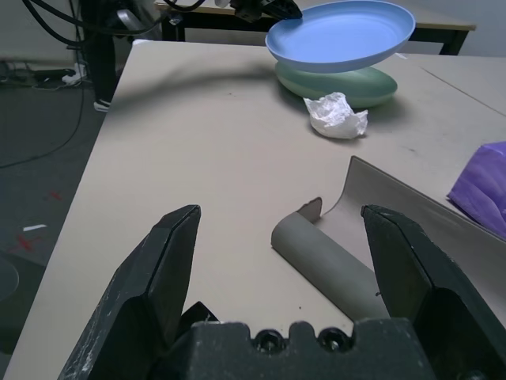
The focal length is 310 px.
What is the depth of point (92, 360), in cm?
6.2
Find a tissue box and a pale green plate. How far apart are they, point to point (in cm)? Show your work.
Tissue box: pixel (478, 191), depth ≈ 27.1 cm
Pale green plate: pixel (368, 87), depth ≈ 45.8 cm
Offset in the image plane ≈ 15.5 cm
Depth offset = 45.8 - 27.1 = 18.7 cm
Straight-line distance = sqrt(offset in the image plane^2 + depth offset^2) = sqrt(15.5^2 + 18.7^2) = 24.3 cm
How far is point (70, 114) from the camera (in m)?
2.06
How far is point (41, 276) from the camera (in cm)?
38.2
